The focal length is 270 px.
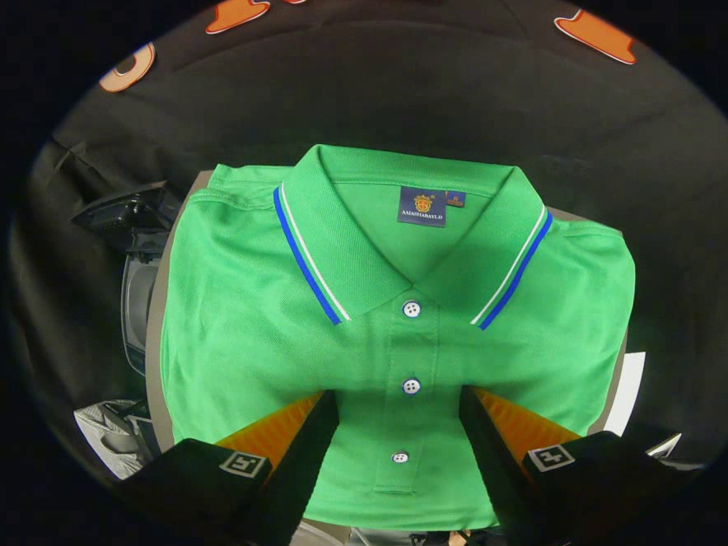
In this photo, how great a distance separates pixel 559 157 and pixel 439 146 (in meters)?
0.294

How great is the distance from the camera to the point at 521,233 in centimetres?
14.2

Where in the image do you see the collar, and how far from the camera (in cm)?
[323, 247], 15.3 cm

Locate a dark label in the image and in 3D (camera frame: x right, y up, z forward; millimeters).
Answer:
(422,206), at (35, 48, 161)

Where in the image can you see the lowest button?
(399,457)

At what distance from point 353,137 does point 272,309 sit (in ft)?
1.909

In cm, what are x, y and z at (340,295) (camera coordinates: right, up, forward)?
(-1.3, -1.4, 14.7)

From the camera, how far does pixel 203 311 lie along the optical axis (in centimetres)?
16.1

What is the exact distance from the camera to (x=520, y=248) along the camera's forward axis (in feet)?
0.461

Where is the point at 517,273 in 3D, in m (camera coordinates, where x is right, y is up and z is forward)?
(0.088, 0.001, 0.138)

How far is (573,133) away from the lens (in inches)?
14.30

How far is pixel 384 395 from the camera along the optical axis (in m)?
0.133

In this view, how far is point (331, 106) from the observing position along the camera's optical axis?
1.540ft

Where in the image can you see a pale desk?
(156,313)

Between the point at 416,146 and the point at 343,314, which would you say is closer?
the point at 343,314

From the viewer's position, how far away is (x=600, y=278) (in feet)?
0.445

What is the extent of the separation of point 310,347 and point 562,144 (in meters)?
0.652

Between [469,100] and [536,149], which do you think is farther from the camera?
[536,149]

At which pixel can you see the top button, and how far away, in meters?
(411, 309), 0.143 meters

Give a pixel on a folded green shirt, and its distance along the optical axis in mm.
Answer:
(257,329), 150 mm

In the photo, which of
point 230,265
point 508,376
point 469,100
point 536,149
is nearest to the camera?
point 508,376

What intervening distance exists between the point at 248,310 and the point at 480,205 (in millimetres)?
165

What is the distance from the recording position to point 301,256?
15.4 cm
